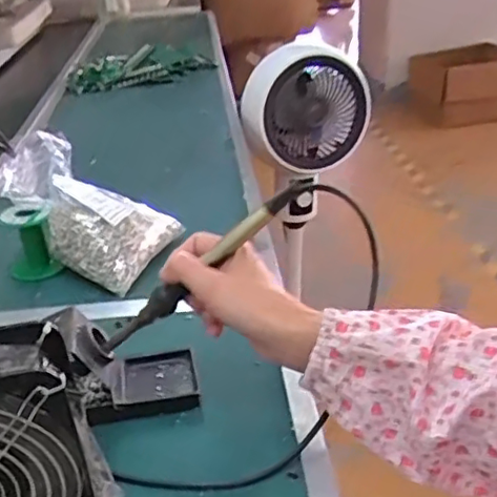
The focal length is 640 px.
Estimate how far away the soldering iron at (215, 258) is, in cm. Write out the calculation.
Edges: (105, 352), (299, 180)
Physical size across the line of sight ~ 18.8 cm
Size in pixels = sqrt((299 - 105)**2 + (352 - 180)**2) = 259 px
Depth = focal length * physical size / size in pixels = 640 * 18.8 / 259 = 46.5 cm
